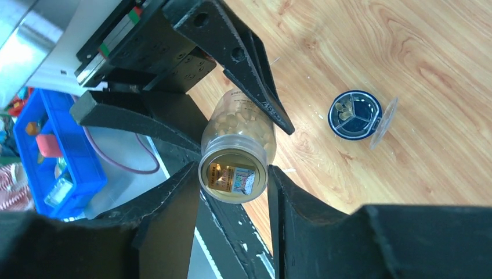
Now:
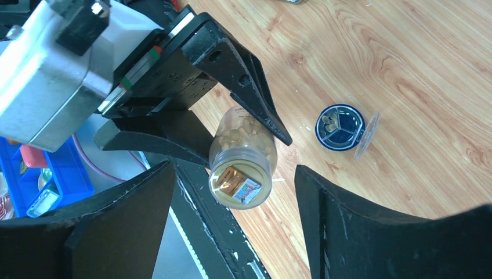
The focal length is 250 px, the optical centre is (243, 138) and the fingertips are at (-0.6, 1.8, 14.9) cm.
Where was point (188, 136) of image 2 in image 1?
[180, 119]
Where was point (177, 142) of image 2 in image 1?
[165, 123]
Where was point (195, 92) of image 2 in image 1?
[190, 72]
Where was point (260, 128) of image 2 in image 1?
[258, 114]
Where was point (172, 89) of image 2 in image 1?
[160, 64]
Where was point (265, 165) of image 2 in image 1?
[261, 155]
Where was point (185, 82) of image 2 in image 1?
[176, 57]
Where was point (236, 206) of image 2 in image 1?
[233, 198]
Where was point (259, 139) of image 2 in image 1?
[257, 126]
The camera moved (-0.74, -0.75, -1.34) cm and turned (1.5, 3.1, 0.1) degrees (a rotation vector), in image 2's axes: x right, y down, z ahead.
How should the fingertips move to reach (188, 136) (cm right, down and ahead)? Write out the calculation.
Match in image 1: (180, 119)
Lens distortion: too large to triangulate
Estimated depth: about 19.6 cm
Right of the camera = (x - centre x) * depth / focal length = (188 - 243) * 19.6 / 250 = -4.3 cm
Down from the camera = (y - centre y) * depth / focal length = (136 - 138) * 19.6 / 250 = -0.2 cm
From the fingertips = (right, down, depth) - fingertips = (-4.3, -0.2, 19.6) - (-0.6, 1.8, 14.9) = (-3.7, -2.0, 4.7) cm
Is that point where the fingertips would close? no
